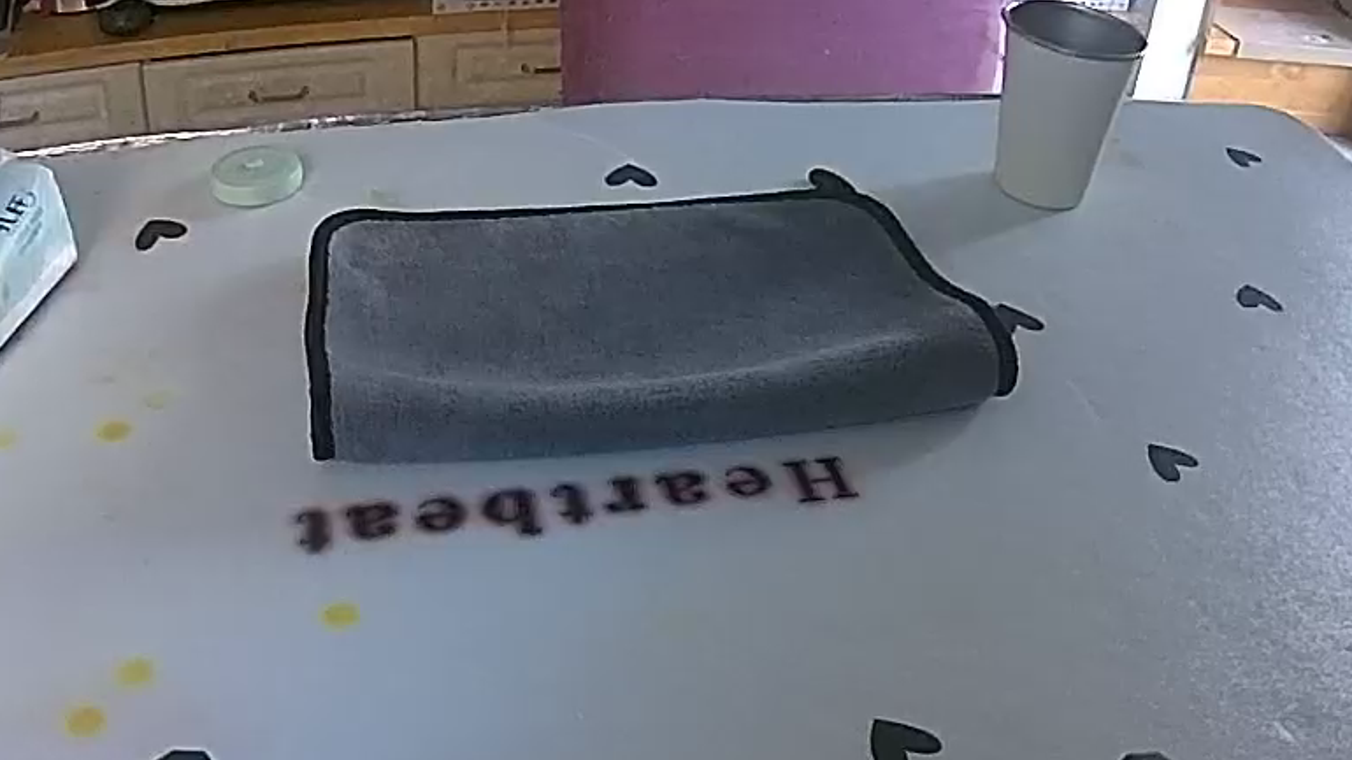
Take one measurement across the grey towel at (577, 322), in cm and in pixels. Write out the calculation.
True size ~ 29.1 cm
Edges: (307, 346), (962, 290)
Size in the image = sqrt((962 - 307)**2 + (346 - 290)**2) = 657 px
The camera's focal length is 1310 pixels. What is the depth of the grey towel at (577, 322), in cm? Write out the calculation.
Depth = focal length * true size / size in the image = 1310 * 29.1 / 657 = 58.0 cm
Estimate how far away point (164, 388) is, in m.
0.537
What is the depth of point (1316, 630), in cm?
47.0
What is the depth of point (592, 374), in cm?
54.6
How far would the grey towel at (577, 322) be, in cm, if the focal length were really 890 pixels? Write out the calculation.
Depth = focal length * true size / size in the image = 890 * 29.1 / 657 = 39.4 cm
